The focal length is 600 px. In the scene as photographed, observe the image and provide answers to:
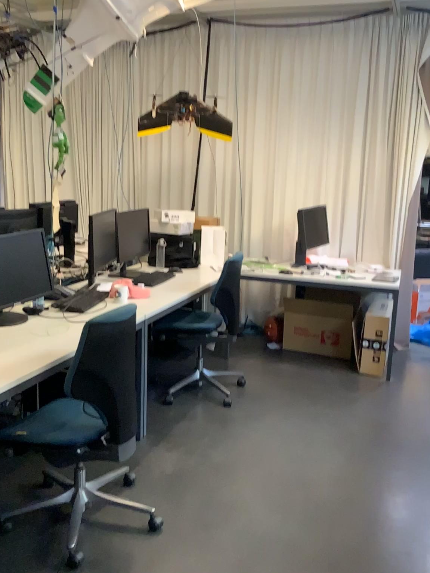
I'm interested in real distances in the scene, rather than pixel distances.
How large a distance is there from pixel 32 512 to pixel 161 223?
276 centimetres

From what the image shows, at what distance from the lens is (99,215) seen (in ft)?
12.1

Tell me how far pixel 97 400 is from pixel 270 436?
1.42 meters

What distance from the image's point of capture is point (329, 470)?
312 centimetres

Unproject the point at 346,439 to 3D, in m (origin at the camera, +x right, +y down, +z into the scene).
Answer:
(0.76, 0.89, 3.49)

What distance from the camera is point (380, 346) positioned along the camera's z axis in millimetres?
4550

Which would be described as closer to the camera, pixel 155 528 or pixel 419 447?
pixel 155 528

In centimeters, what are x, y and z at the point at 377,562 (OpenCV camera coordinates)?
(65, 110, 240)

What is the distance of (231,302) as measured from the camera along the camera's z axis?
14.4 feet

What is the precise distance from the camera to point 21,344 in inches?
105

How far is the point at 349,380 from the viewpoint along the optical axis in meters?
4.45

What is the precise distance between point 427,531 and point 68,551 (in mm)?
1523

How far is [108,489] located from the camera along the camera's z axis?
9.10 feet

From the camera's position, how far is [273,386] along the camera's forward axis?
4.31 meters

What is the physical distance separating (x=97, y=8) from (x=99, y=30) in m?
0.17

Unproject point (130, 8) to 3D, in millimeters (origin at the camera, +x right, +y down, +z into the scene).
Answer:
(-540, -1785, 3808)

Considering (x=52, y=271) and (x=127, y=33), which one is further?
(x=127, y=33)

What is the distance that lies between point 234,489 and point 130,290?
1.42 meters

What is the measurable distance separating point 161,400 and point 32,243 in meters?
1.39

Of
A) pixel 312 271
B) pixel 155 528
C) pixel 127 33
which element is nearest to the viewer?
pixel 155 528

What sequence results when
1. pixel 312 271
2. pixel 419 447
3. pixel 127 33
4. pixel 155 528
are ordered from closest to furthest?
pixel 155 528, pixel 419 447, pixel 127 33, pixel 312 271

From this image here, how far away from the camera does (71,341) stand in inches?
107
